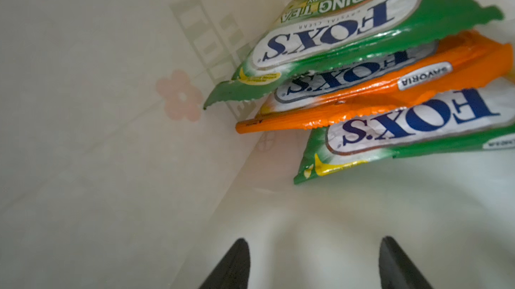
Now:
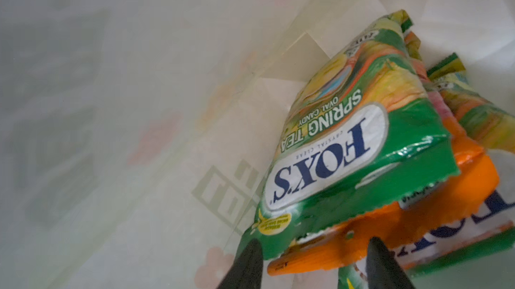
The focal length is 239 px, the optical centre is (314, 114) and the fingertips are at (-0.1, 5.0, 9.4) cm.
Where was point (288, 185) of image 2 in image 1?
[284, 49]
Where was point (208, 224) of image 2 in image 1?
[180, 46]
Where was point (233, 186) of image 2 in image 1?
[215, 31]
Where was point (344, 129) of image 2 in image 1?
[363, 9]
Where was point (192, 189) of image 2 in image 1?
[172, 2]
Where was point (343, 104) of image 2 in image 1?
out of view
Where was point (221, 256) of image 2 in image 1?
[188, 84]
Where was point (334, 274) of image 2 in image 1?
[297, 150]
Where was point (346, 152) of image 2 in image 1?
[361, 25]
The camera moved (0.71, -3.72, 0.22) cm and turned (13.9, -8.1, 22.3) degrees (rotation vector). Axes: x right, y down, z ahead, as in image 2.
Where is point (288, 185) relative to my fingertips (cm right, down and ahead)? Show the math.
Same point in image 1: (284, 49)
Lens distortion: small, but non-square pixels can throw off triangulation
Depth by eye ≈ 13.3 cm
Right of the camera ≈ -1.4 cm
Down from the camera ≈ 3.7 cm
From the fingertips = (right, down, depth) - fingertips = (-1.4, 3.7, 13.3) - (-0.1, 5.0, 9.4) = (-1.3, -1.3, 3.9) cm
Between the fingers? no
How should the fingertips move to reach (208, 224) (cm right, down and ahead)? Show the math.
Same point in image 1: (180, 46)
Lens distortion: small, but non-square pixels can throw off triangulation
Depth by eye ≈ 14.7 cm
Right of the camera ≈ -6.5 cm
Down from the camera ≈ 6.4 cm
From the fingertips = (right, down, depth) - fingertips = (-6.5, 6.4, 14.7) - (-0.1, 5.0, 9.4) = (-6.4, 1.4, 5.3) cm
Between the fingers? no
